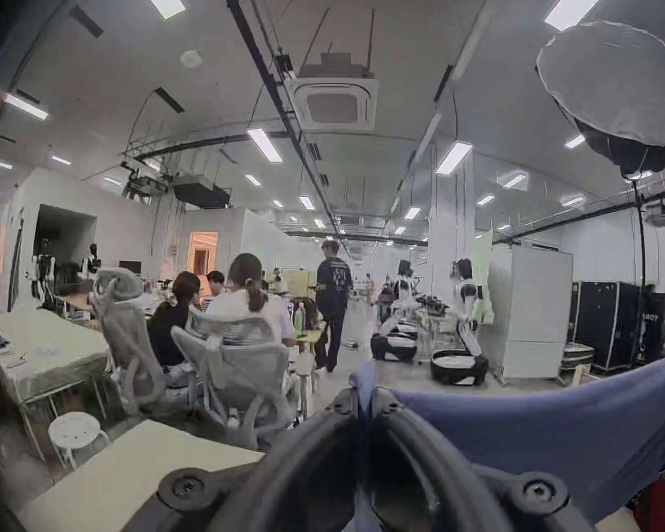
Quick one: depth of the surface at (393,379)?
Somewhere near 2.70 m.
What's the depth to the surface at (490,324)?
2.88 m.
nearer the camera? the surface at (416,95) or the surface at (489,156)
It looks like the surface at (416,95) is nearer.
